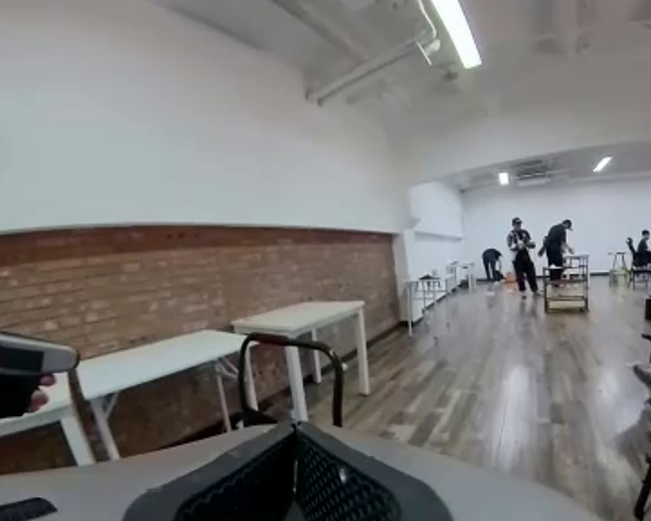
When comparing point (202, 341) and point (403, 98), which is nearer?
point (202, 341)

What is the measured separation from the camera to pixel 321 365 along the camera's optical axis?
2458mm

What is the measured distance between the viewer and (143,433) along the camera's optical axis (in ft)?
3.812

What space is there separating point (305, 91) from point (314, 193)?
1120 mm

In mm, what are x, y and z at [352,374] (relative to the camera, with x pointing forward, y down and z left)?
(2435, 1069, -272)

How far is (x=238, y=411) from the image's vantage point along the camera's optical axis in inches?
66.48

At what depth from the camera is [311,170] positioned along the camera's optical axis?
245.1 cm

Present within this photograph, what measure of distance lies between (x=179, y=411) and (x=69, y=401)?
0.934 m

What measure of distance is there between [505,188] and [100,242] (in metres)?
7.244

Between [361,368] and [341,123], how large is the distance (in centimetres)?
259.8

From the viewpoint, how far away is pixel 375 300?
345.2 centimetres

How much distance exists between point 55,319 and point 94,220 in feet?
1.760

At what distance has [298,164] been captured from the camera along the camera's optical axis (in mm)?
2318

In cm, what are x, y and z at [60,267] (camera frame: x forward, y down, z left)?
(99.2, -0.3, 130.5)

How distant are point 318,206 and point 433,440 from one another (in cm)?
202.1

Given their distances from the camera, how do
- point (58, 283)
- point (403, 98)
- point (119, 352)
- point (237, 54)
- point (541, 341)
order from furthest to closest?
point (403, 98) → point (541, 341) → point (237, 54) → point (119, 352) → point (58, 283)

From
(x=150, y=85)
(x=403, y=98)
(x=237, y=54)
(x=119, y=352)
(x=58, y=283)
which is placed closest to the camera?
(x=58, y=283)

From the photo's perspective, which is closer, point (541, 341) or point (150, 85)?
point (150, 85)

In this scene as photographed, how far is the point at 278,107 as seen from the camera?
2214 millimetres

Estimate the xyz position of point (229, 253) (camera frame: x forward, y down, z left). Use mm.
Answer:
(1836, -59, 667)

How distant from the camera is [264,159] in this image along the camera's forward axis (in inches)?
79.36

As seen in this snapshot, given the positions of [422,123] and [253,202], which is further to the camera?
[422,123]

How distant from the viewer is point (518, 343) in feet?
8.591
